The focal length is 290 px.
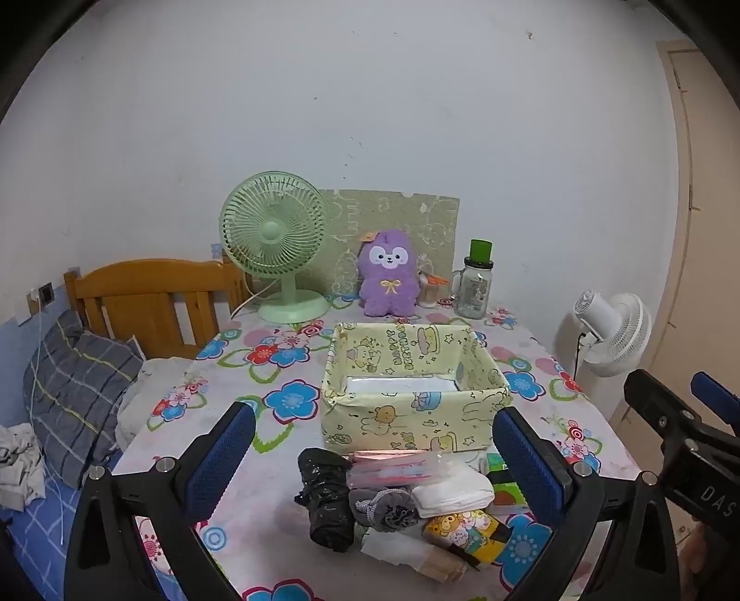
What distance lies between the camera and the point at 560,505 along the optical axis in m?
0.05

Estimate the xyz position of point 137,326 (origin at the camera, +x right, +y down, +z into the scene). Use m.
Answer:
(-0.842, 0.012, 0.758)

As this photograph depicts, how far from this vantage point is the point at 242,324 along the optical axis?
58.9 centimetres

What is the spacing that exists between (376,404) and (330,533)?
0.13m

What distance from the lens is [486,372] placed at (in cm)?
31.7

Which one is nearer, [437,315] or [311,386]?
[311,386]

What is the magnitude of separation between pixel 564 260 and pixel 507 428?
2.920 ft

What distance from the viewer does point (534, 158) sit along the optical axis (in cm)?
61.4

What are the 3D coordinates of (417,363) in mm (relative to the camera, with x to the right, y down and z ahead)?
(66, 59, 411)

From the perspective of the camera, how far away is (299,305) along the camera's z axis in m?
0.64

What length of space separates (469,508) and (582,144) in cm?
99.3

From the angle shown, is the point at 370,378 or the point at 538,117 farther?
the point at 538,117

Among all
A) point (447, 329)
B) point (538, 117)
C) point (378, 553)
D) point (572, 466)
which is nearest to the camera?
point (572, 466)

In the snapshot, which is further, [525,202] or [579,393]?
[525,202]

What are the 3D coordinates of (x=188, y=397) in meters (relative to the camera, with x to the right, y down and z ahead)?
(-0.282, 0.114, 0.359)

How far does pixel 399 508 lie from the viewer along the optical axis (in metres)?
0.20

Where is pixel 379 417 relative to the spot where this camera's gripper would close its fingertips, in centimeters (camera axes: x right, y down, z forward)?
(0.6, 5.6, 13.3)

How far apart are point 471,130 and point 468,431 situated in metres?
0.71

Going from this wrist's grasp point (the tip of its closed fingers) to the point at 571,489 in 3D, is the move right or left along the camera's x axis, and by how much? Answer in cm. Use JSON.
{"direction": "right", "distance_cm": 5.6}

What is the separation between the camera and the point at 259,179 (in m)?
0.44

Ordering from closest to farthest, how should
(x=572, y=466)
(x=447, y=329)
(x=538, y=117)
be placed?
(x=572, y=466), (x=447, y=329), (x=538, y=117)

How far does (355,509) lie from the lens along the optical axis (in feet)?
0.69

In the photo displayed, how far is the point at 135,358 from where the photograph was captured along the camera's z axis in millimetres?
700

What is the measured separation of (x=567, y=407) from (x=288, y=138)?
833 millimetres

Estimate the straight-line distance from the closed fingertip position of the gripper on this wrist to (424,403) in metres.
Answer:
0.14

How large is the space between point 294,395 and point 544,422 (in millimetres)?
367

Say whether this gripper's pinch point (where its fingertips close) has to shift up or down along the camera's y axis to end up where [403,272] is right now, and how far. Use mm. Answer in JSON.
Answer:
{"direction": "up", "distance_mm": 153}
